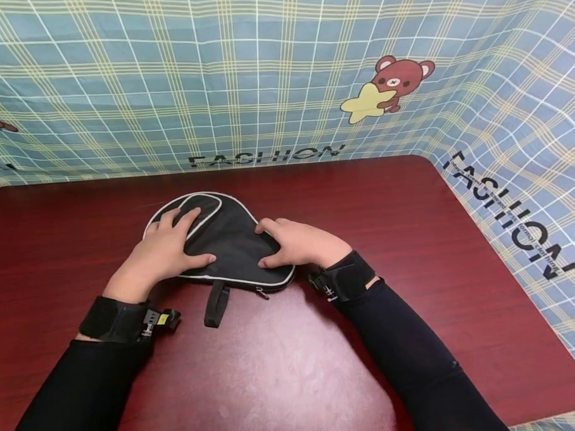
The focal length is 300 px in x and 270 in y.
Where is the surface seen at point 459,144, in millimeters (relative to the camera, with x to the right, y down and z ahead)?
(383, -176, 655)

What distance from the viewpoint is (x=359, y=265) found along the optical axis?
0.41 meters

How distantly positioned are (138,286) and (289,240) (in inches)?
8.34

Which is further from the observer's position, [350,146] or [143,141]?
[350,146]

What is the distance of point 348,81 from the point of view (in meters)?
0.47

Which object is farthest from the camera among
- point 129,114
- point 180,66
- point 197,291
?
point 197,291

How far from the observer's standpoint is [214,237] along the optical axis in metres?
0.53

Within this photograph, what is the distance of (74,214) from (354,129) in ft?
1.93

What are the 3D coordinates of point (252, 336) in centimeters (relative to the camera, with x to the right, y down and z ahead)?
(-5.3, 20.6, 45.9)

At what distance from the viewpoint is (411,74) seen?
0.48m

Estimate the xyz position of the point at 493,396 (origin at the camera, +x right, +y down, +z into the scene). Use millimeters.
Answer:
(294, 285, 421)

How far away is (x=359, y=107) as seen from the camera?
1.743 ft

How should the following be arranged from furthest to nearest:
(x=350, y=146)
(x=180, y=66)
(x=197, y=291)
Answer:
(x=350, y=146) → (x=197, y=291) → (x=180, y=66)

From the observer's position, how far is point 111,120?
1.477 feet

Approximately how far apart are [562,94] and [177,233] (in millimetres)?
646

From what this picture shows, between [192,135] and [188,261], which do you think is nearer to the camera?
[188,261]

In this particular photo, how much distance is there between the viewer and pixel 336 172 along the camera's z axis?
28.85 inches

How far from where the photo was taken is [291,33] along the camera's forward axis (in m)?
0.38

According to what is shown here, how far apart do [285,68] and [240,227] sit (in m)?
0.29

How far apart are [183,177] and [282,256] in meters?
0.40

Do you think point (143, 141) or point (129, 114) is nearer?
point (129, 114)

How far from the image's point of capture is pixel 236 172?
736 millimetres

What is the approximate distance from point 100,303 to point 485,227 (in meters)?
0.71
